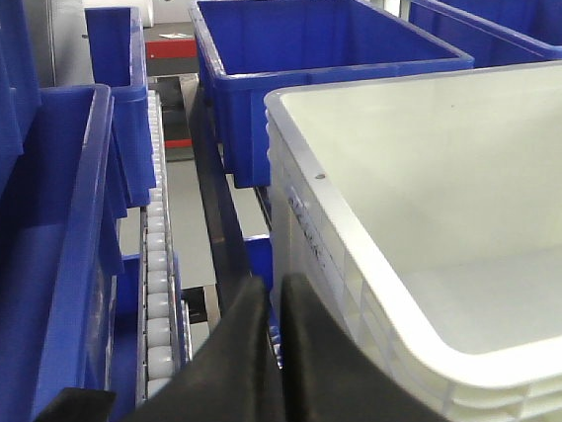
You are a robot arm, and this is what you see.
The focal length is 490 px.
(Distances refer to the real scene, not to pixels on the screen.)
I'd like to know the distance between pixel (77, 366) and pixel (194, 95). 0.784 metres
Which is closer to where the photo was taken from, pixel (77, 366) or pixel (209, 167)? pixel (77, 366)
How far from the camera would you say pixel (101, 123) is? 0.441 metres
